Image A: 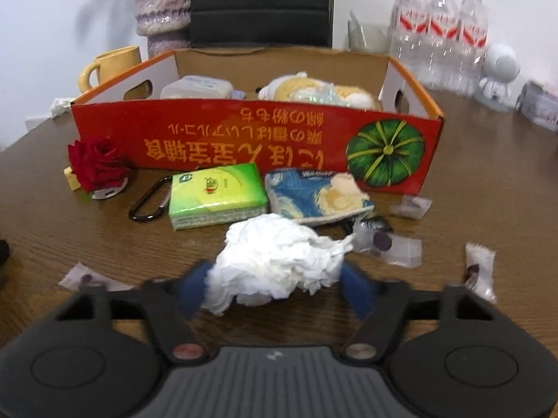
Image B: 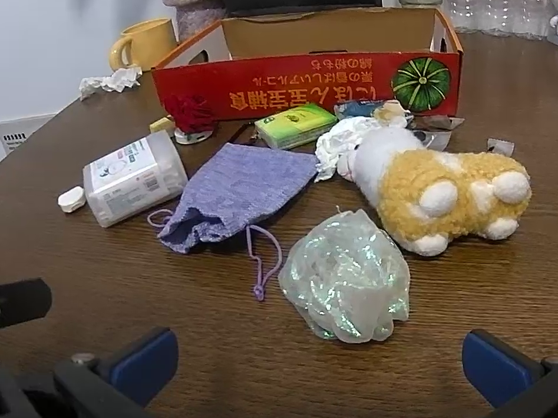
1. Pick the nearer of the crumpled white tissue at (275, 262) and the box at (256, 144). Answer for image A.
the crumpled white tissue
